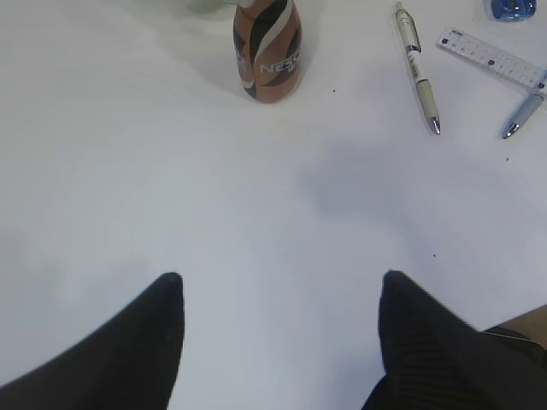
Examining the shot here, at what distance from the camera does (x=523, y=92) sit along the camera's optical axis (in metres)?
0.412

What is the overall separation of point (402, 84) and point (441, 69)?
0.042m

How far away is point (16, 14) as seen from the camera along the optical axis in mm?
447

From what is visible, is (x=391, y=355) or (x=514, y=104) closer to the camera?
(x=391, y=355)

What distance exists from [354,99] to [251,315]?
0.226 metres

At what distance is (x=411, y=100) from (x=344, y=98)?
0.065 meters

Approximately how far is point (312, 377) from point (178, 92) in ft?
0.947

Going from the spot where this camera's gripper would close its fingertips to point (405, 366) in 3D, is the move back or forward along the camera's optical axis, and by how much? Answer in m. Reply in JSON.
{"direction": "back", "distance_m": 0.020}

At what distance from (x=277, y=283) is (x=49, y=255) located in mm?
202

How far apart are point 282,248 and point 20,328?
0.231m

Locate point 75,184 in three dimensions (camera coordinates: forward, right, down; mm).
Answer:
(392, -184, -5)

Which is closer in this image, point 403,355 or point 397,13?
point 403,355

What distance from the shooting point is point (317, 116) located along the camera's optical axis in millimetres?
408

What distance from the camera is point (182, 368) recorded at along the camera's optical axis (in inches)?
13.63

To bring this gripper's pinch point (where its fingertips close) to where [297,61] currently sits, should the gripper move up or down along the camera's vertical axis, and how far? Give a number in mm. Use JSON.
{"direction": "up", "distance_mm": 142}

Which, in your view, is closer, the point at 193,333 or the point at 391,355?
the point at 391,355

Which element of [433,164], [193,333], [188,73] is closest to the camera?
[193,333]

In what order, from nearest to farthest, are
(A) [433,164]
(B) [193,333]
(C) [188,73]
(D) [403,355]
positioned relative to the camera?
(D) [403,355]
(B) [193,333]
(A) [433,164]
(C) [188,73]

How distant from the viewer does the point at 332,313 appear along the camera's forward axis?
1.170 ft

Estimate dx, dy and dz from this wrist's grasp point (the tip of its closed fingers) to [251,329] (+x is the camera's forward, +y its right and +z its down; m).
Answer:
(0.233, -0.021, 0.085)

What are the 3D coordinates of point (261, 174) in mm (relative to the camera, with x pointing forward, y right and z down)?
(392, -12, -15)

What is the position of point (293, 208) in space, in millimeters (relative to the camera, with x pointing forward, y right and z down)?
(383, 18, 17)

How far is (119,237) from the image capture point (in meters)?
0.377

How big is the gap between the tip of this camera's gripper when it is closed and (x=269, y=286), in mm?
248

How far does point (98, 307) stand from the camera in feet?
1.183

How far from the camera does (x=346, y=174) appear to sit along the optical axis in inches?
15.40

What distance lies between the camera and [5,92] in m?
0.421
